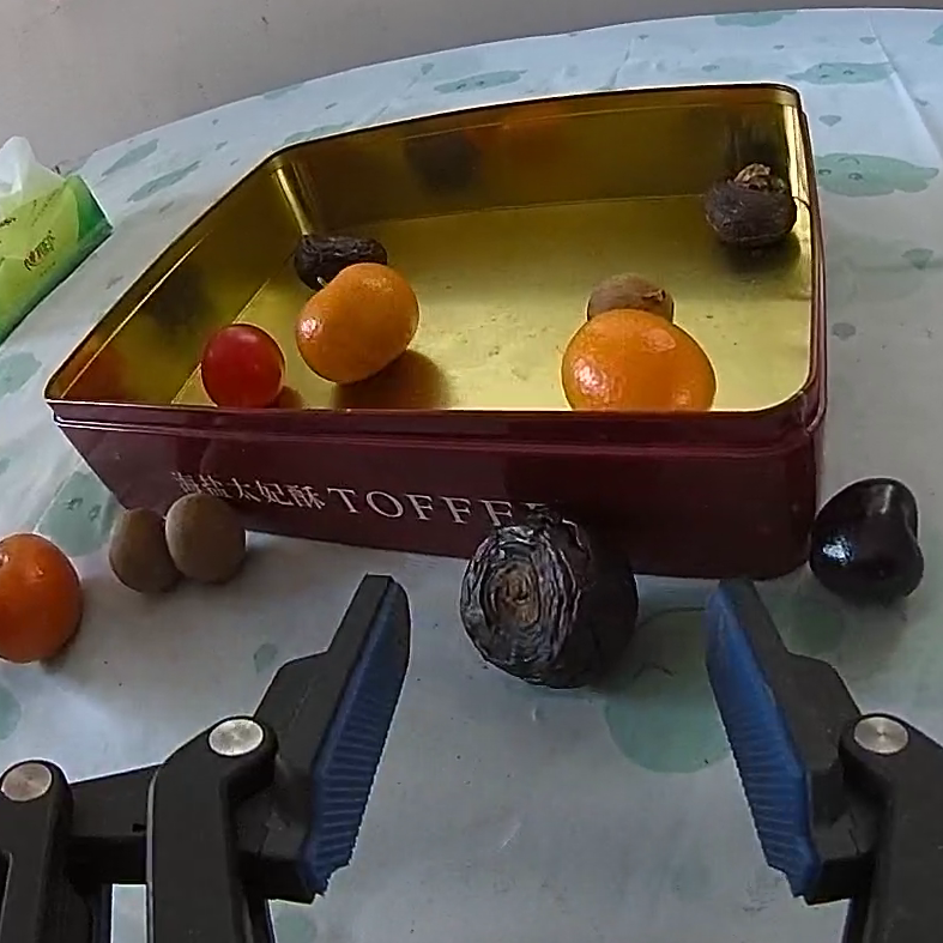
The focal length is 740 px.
The dark wrinkled fruit at <549, 600> has a width of four centimetres.
The camera sees the dark wrinkled fruit at <549, 600> at a depth of fourteen centimetres.
